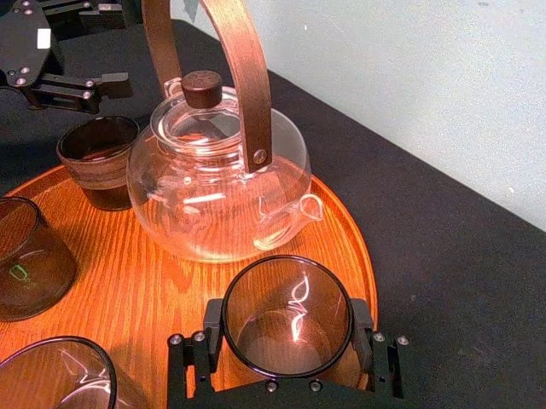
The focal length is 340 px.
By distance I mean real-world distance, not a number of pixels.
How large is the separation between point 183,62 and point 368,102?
32.9 cm

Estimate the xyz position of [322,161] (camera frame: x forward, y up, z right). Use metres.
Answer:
(0.353, 0.051, 0.050)

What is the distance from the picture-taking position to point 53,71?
0.846 feet

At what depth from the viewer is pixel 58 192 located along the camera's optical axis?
329 mm

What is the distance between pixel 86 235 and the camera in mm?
288

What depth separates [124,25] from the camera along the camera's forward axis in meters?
0.297

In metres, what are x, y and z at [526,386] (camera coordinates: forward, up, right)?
(0.197, -0.105, 0.149)

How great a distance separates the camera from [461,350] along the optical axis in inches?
8.35

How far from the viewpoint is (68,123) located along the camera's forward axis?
425mm

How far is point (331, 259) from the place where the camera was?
262 mm

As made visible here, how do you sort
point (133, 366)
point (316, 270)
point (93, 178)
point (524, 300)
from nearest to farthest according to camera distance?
point (316, 270) < point (133, 366) < point (524, 300) < point (93, 178)

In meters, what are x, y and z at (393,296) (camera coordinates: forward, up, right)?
(0.241, -0.062, 0.086)

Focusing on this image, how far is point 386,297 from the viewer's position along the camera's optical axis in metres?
0.240

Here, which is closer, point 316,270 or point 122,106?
point 316,270

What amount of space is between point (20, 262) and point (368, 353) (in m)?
0.215

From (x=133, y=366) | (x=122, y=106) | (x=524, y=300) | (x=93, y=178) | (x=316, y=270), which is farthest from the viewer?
(x=122, y=106)

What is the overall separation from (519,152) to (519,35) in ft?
0.294

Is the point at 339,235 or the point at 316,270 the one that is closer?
the point at 316,270

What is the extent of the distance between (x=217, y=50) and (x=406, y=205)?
449 millimetres

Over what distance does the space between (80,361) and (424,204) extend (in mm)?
284

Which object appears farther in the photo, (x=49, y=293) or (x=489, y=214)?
(x=489, y=214)

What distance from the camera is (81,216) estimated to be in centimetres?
30.4

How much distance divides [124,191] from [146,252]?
61mm
